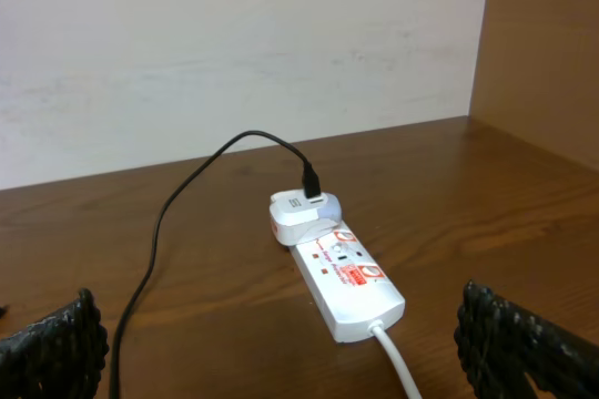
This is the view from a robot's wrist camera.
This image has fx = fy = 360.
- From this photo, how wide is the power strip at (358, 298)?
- 0.063 m
